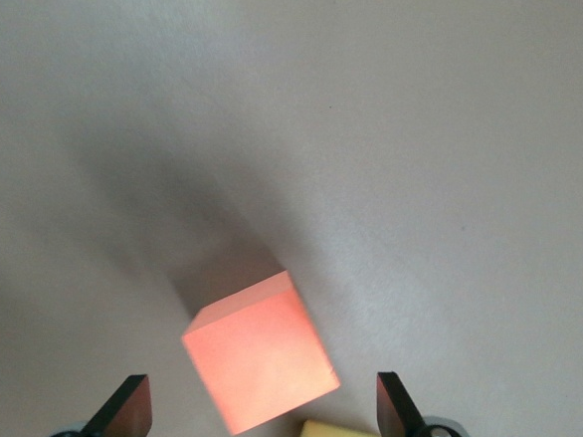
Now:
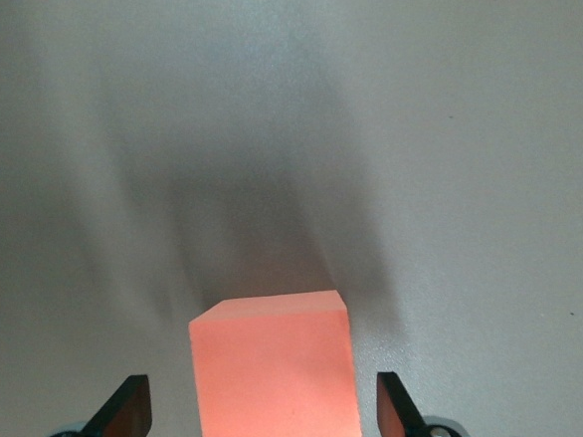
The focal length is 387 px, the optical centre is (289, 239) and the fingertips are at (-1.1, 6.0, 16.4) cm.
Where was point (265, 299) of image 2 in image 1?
[234, 296]
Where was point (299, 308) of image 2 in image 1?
[261, 296]
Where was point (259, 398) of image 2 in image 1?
[251, 371]
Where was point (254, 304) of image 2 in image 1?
[227, 304]
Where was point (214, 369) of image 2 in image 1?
[212, 362]
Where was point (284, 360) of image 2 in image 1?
[260, 338]
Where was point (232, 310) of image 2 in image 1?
[212, 315]
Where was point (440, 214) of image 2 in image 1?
[346, 185]
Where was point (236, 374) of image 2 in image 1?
[229, 360]
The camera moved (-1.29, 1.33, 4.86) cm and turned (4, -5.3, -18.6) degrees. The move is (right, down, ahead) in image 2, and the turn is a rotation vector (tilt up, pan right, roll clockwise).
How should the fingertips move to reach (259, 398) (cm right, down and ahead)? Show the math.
Match in image 1: (251, 371)
Lens distortion: small
Without the rotation = (251, 371) rotated by (-4, 5.3, 18.6) degrees = (241, 386)
Parallax in x = 241 - 259 = -18 px
Pixels from centre = 241 - 289 = -48 px
Depth = (focal length × move right - pixels from centre × move ahead) / parallax = (387 × (-1.29) - (-48) × 4.86) / (-18) = (-499.23 - (-233.28)) / (-18) = -265.95 / (-18) = 14.8 cm
Right of the camera = (x - centre x) × depth / focal length = (259 - 289) × 14.8 / 387 = -1.1 cm
Down from the camera = (y - centre y) × depth / focal length = (398 - 239) × 14.8 / 387 = 6.1 cm
Offset = (right, down, depth) - fingertips = (-1.1, 6.1, 14.8) - (-1.1, 6.0, 16.4) = (0.0, 0.1, -1.6) cm
Between the fingers? yes
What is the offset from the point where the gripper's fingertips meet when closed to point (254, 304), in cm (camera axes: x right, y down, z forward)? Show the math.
Match in image 1: (227, 304)
Lens distortion: small
Without the rotation = (227, 304) rotated by (-4, 5.3, 18.6) degrees = (240, 313)
Parallax in x = 240 - 254 = -14 px
Pixels from centre = 240 - 289 = -49 px
Depth = (focal length × move right - pixels from centre × move ahead) / parallax = (387 × (-1.29) - (-49) × 4.86) / (-14) = (-499.23 - (-238.14)) / (-14) = -261.09 / (-14) = 18.6 cm
Right of the camera = (x - centre x) × depth / focal length = (254 - 289) × 18.6 / 387 = -1.7 cm
Down from the camera = (y - centre y) × depth / focal length = (304 - 239) × 18.6 / 387 = 3.1 cm
Offset = (right, down, depth) - fingertips = (-1.7, 3.1, 18.6) - (-1.1, 6.0, 16.4) = (-0.6, -2.9, 2.2) cm
Between the fingers? no
